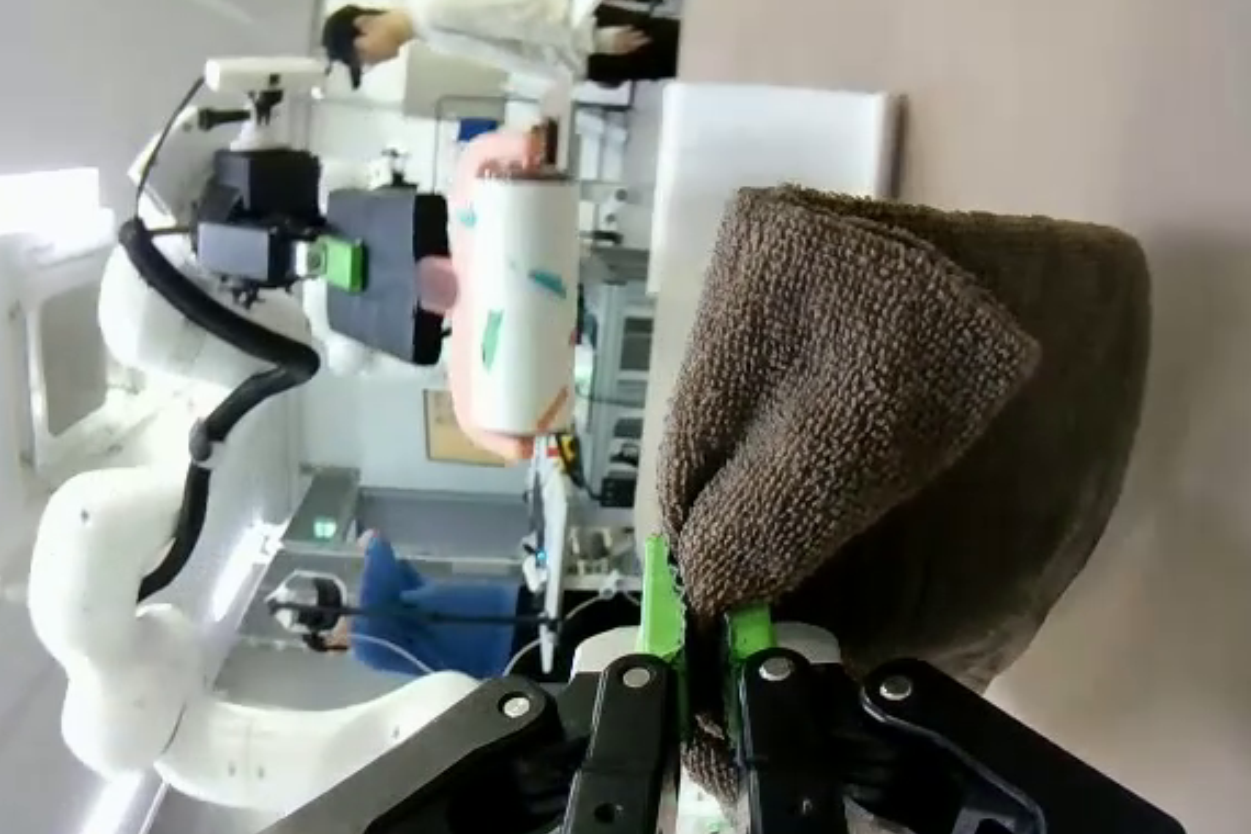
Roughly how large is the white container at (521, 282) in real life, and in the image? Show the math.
Actual size ≈ 9.7 cm
Edges: (516, 435), (525, 179)
Size in pixels = √((525 − 516)² + (435 − 179)²) = 256 px
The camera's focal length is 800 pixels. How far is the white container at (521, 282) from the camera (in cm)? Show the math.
Depth = focal length × actual size ÷ size in pixels = 800 × 9.7 ÷ 256 = 30.3 cm
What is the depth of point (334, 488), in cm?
534.0
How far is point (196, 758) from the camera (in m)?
0.698
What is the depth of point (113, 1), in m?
2.567
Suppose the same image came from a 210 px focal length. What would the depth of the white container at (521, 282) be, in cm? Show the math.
Depth = focal length × actual size ÷ size in pixels = 210 × 9.7 ÷ 256 = 8.0 cm
